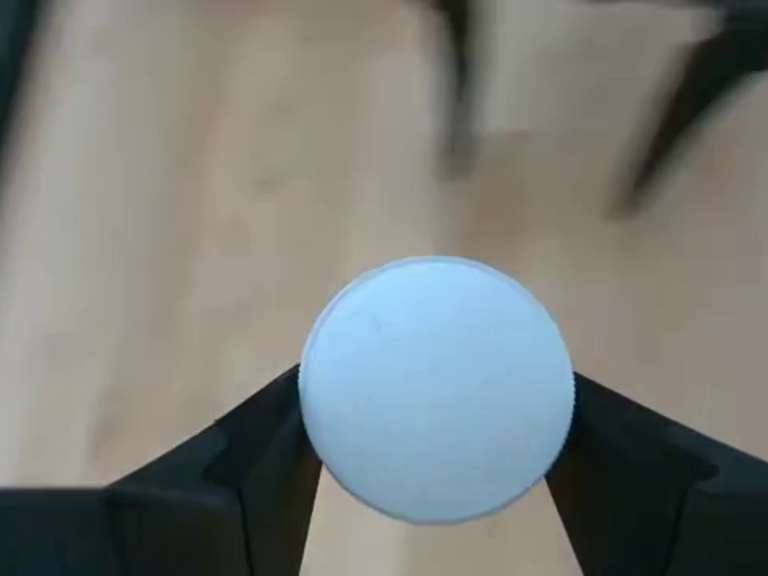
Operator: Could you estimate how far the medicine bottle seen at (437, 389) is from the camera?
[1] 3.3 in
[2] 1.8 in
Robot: [1]
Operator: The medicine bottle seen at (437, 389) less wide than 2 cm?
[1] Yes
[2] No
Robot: [2]
